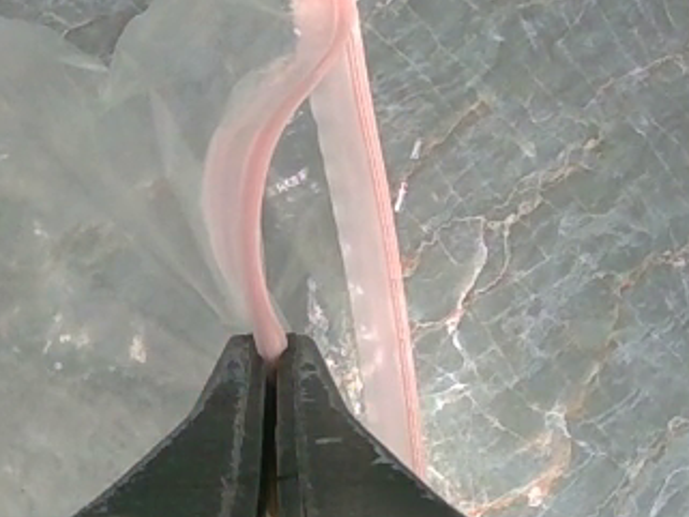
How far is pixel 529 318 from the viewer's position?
32.8 centimetres

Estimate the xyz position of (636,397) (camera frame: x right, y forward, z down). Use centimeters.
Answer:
(10.3, 33.7, 4.9)

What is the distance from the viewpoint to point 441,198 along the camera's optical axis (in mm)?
323

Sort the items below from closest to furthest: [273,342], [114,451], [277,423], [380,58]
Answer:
[277,423], [273,342], [114,451], [380,58]

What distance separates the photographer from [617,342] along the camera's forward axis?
0.337 m

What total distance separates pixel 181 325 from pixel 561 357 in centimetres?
13.6

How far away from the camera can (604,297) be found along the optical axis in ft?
1.105

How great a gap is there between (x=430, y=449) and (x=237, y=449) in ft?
0.741

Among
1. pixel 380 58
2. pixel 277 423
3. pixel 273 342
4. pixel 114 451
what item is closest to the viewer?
pixel 277 423

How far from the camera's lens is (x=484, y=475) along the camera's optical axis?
0.319 metres

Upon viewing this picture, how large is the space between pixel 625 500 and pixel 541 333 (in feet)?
0.216

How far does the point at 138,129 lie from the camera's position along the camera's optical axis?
10.97 inches

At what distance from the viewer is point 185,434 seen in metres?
0.101

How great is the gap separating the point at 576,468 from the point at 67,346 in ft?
0.584

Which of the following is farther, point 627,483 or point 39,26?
point 627,483

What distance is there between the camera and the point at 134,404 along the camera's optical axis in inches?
10.84

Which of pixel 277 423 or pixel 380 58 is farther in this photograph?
pixel 380 58

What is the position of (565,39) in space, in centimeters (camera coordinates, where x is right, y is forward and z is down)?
(8.0, 34.1, -8.0)

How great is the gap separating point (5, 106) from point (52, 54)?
0.081 ft

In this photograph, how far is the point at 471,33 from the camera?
331 mm

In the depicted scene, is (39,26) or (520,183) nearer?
(39,26)

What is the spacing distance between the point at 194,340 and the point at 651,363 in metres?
0.167

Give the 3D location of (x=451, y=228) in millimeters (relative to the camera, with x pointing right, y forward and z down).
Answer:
(36, 323, -10)
